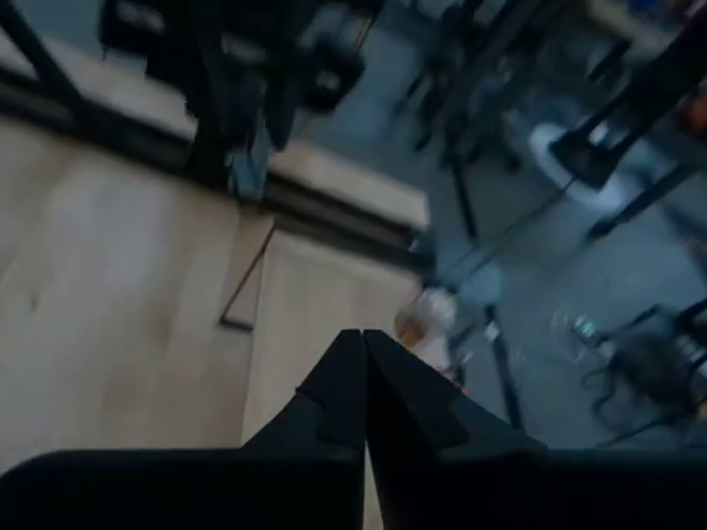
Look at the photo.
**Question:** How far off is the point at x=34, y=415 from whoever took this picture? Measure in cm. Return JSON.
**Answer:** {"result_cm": 39.8}

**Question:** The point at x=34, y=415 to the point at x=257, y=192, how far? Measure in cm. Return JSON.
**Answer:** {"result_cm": 38.4}

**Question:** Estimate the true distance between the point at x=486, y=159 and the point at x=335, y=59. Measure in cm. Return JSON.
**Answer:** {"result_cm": 277.9}

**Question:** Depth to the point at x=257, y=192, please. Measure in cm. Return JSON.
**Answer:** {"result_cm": 66.5}

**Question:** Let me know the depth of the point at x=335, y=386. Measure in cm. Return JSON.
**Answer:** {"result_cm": 7.5}

